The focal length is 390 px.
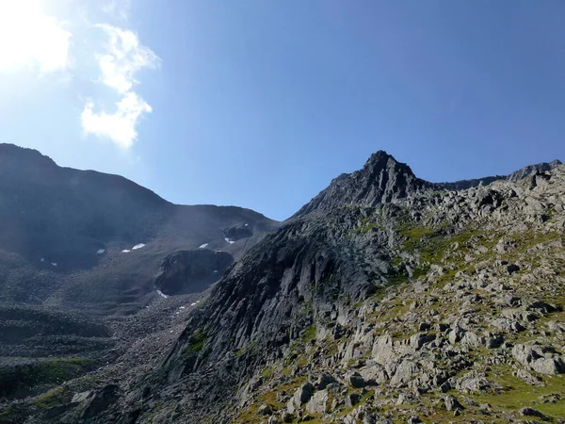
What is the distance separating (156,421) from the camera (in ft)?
259

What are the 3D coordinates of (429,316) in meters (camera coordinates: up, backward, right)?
(-14.54, -54.62, 20.60)

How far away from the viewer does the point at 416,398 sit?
36.9 m

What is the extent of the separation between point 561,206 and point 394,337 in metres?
43.7

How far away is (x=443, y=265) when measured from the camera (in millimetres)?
78812

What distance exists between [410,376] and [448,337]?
781cm

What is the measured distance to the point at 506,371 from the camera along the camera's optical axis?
36688 mm

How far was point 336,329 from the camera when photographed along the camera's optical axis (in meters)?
74.2

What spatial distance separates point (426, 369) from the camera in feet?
134

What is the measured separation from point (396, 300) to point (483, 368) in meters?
32.6

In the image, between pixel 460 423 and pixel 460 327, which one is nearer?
pixel 460 423

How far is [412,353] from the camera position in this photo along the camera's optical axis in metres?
45.6

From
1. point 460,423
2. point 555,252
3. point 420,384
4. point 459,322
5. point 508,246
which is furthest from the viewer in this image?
point 508,246

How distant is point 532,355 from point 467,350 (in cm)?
661

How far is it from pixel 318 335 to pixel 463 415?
48.8 m

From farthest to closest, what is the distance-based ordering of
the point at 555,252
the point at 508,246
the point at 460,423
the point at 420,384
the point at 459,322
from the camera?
1. the point at 508,246
2. the point at 555,252
3. the point at 459,322
4. the point at 420,384
5. the point at 460,423

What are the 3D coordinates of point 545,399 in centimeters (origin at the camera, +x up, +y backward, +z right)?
(-1474, -3067, 2066)

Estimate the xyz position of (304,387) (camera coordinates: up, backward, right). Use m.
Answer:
(-22.17, -49.34, 2.79)

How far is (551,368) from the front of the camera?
1350 inches

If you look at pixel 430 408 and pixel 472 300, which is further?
pixel 472 300

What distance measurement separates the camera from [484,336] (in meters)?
42.2

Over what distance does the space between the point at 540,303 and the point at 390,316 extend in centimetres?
2334

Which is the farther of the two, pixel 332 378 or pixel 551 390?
pixel 332 378
